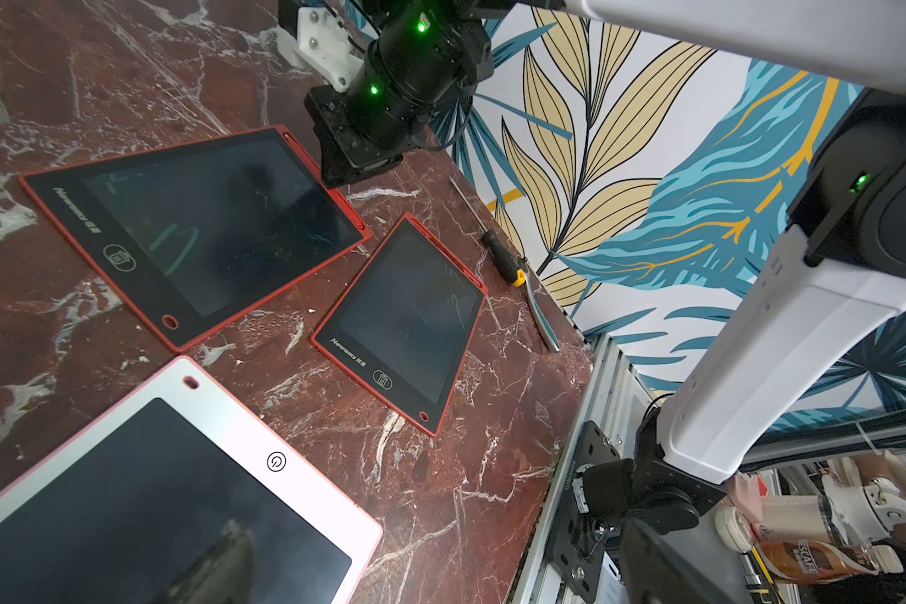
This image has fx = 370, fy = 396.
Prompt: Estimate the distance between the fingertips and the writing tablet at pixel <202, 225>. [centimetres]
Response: 30.5

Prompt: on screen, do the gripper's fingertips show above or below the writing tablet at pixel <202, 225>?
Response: below

